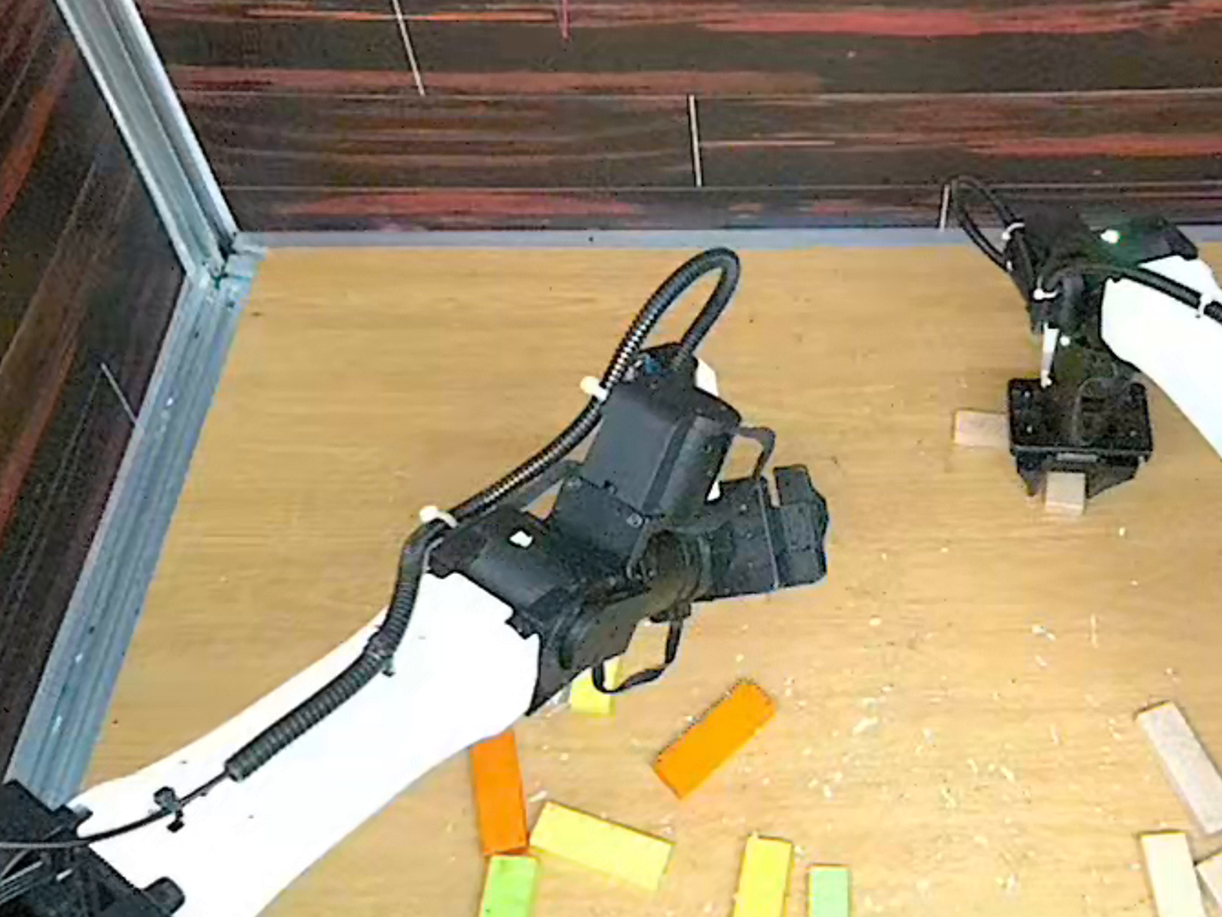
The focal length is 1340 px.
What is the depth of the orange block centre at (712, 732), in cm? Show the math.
Physical span: about 9.1 cm
Opposite edges: (661, 777), (764, 688)
Span in pixels = sqrt((764 - 661)^2 + (777 - 688)^2) = 136 px
Depth = focal length * physical span / span in pixels = 1340 * 9.1 / 136 = 89.7 cm
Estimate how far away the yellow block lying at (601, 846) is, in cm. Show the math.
Physical span: about 9.4 cm
Opposite edges: (533, 823), (669, 868)
Span in pixels = sqrt((669 - 533)^2 + (868 - 823)^2) = 143 px
Depth = focal length * physical span / span in pixels = 1340 * 9.4 / 143 = 88.1 cm
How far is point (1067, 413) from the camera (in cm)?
92.8
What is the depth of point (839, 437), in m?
1.073
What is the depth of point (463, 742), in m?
0.552
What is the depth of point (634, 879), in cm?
86.1
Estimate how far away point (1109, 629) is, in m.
0.984
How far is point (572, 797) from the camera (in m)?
0.890
